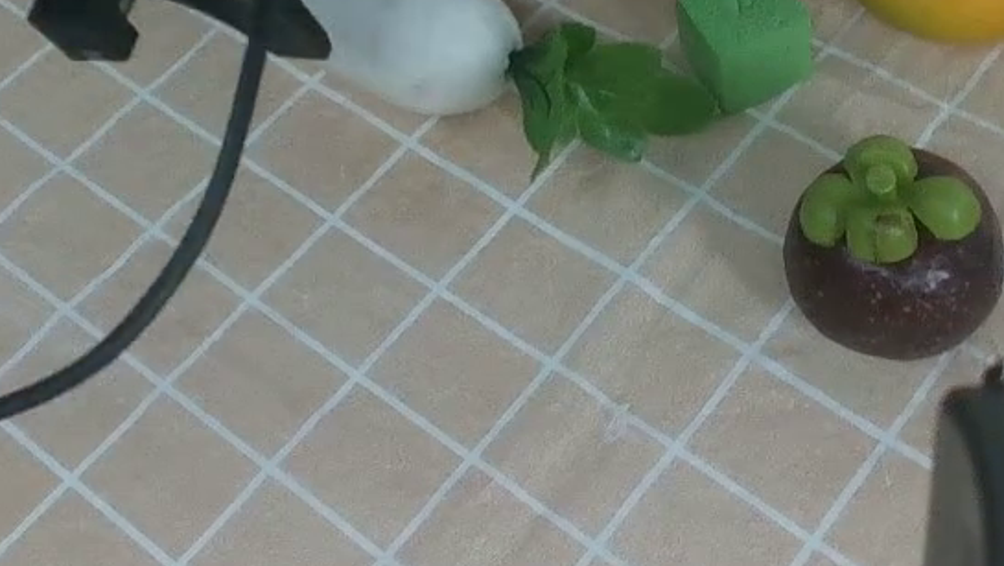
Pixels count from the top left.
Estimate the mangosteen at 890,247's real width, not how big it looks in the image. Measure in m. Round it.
0.06 m
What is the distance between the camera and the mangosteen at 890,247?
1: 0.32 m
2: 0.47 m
2
